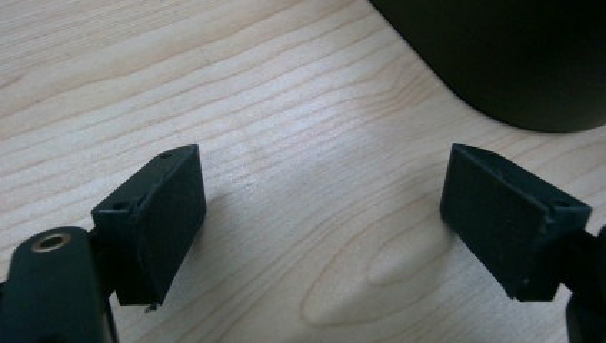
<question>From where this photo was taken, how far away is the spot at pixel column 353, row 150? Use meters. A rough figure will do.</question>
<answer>0.11 meters.</answer>
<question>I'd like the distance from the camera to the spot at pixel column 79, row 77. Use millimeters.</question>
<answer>123 millimeters.</answer>
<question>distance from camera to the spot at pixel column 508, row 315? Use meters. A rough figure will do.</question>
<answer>0.09 meters.</answer>
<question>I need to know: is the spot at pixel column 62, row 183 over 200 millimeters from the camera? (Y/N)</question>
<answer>N.</answer>
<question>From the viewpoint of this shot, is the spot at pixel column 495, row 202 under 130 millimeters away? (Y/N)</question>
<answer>Y.</answer>
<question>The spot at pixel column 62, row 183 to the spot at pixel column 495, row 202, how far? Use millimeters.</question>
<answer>130 millimeters.</answer>
